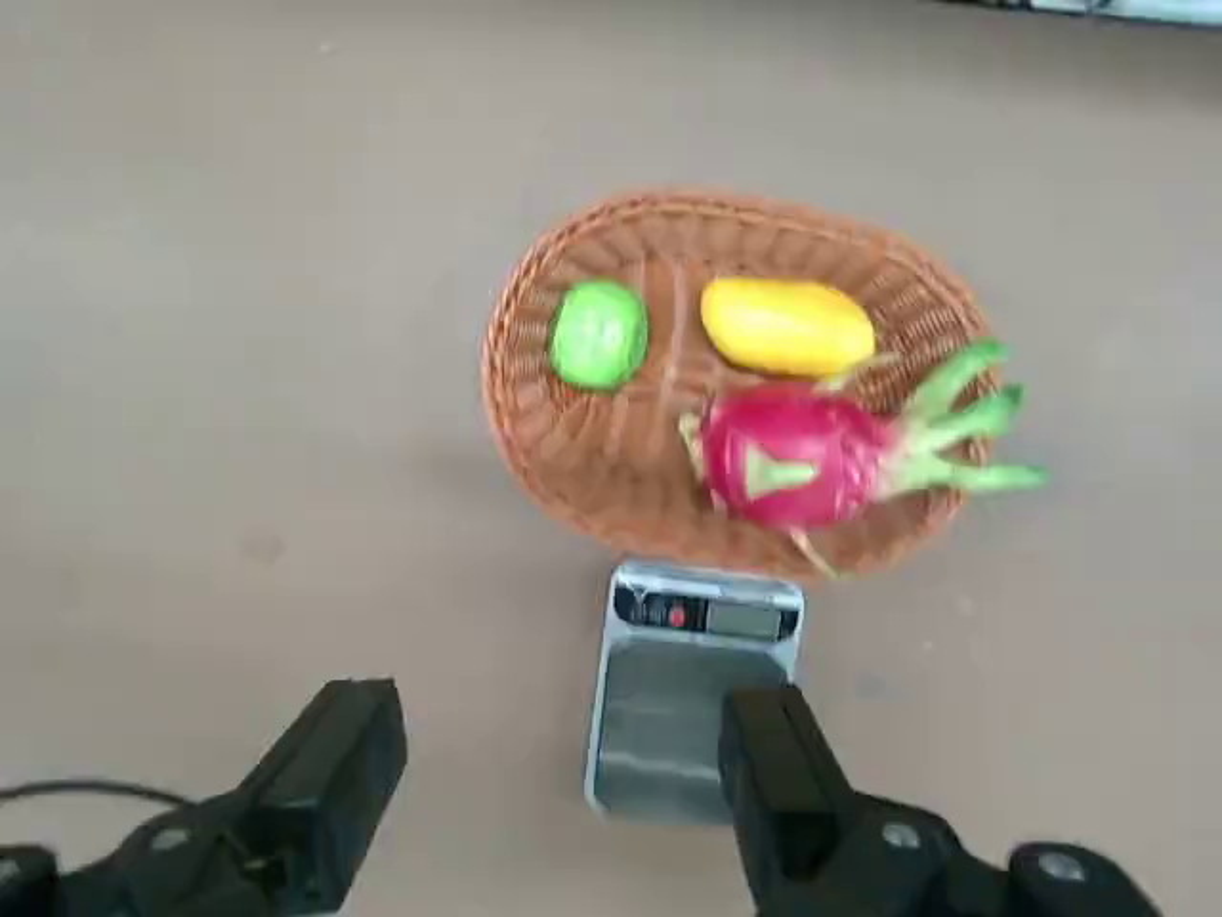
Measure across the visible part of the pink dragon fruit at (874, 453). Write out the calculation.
Real size ≈ 20.0 cm
Edge pixels: (716, 502), (1016, 411)
Size in pixels = √((1016 - 716)² + (502 - 411)²) = 313 px
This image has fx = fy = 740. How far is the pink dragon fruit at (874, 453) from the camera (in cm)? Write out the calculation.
Distance from the camera = focal length · real size / size in pixels = 740 · 20.0 / 313 = 47.3 cm
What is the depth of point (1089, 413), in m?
0.552
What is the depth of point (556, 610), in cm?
58.1
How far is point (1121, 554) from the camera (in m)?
0.566
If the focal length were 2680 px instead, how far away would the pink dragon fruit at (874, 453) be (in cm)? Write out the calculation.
Distance from the camera = focal length · real size / size in pixels = 2680 · 20.0 / 313 = 171.2 cm
